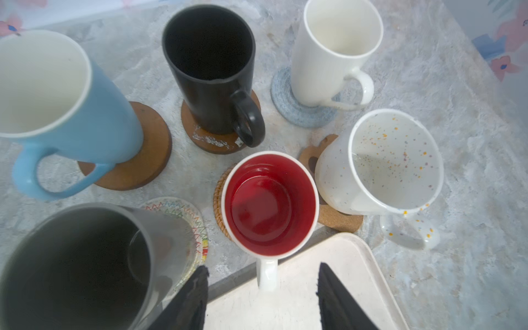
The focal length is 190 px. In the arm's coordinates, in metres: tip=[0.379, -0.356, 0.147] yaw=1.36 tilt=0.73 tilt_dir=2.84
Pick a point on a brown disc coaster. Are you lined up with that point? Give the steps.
Brown disc coaster: pixel (132, 173)
Where the gripper would land if it went straight down: (252, 257)
Error right in the picture ≈ -0.142 m
Error up in the picture ≈ 0.080 m
Picture right, in the arm's axes = (cos(yaw), sin(yaw)) = (cos(1.36), sin(1.36)) = (0.209, 0.978)
Picture up, in the arm's axes = (-sin(yaw), cos(yaw)) = (-0.978, 0.209)
Move = error right · picture right + error up · picture up = -0.142 · (0.209, 0.978) + 0.080 · (-0.978, 0.209) = (-0.108, -0.122) m
Goal = tip + move = (0.379, -0.356) + (-0.108, -0.122) = (0.271, -0.478) m
Distance to move = √((-0.108)² + (-0.122)²) = 0.163 m
Lined up (within 0.02 m)? 0.163 ≥ 0.02, so no
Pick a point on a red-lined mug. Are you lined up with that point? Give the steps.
Red-lined mug: pixel (270, 196)
Where the gripper would land if it went straight down: (252, 257)
Error right in the picture ≈ 0.026 m
Error up in the picture ≈ 0.055 m
Picture right, in the arm's axes = (cos(yaw), sin(yaw)) = (cos(1.36), sin(1.36)) = (0.209, 0.978)
Picture up, in the arm's axes = (-sin(yaw), cos(yaw)) = (-0.978, 0.209)
Move = error right · picture right + error up · picture up = 0.026 · (0.209, 0.978) + 0.055 · (-0.978, 0.209) = (-0.048, 0.037) m
Goal = tip + move = (0.379, -0.356) + (-0.048, 0.037) = (0.331, -0.319) m
Distance to move = √((-0.048)² + 0.037²) = 0.061 m
Lined up (within 0.02 m)? 0.061 ≥ 0.02, so no
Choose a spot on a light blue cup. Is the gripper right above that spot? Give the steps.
Light blue cup: pixel (48, 85)
Where the gripper would land if it went straight down: (252, 257)
Error right in the picture ≈ -0.182 m
Error up in the picture ≈ 0.137 m
Picture right, in the arm's axes = (cos(yaw), sin(yaw)) = (cos(1.36), sin(1.36)) = (0.209, 0.978)
Picture up, in the arm's axes = (-sin(yaw), cos(yaw)) = (-0.978, 0.209)
Move = error right · picture right + error up · picture up = -0.182 · (0.209, 0.978) + 0.137 · (-0.978, 0.209) = (-0.172, -0.149) m
Goal = tip + move = (0.379, -0.356) + (-0.172, -0.149) = (0.207, -0.505) m
Distance to move = √((-0.172)² + (-0.149)²) = 0.228 m
Lined up (within 0.02 m)? 0.228 ≥ 0.02, so no
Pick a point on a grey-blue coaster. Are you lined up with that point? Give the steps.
Grey-blue coaster: pixel (310, 117)
Where the gripper would land if it went straight down: (252, 257)
Error right in the picture ≈ 0.090 m
Error up in the picture ≈ 0.163 m
Picture right, in the arm's axes = (cos(yaw), sin(yaw)) = (cos(1.36), sin(1.36)) = (0.209, 0.978)
Picture up, in the arm's axes = (-sin(yaw), cos(yaw)) = (-0.978, 0.209)
Move = error right · picture right + error up · picture up = 0.090 · (0.209, 0.978) + 0.163 · (-0.978, 0.209) = (-0.141, 0.122) m
Goal = tip + move = (0.379, -0.356) + (-0.141, 0.122) = (0.238, -0.234) m
Distance to move = √((-0.141)² + 0.122²) = 0.186 m
Lined up (within 0.02 m)? 0.186 ≥ 0.02, so no
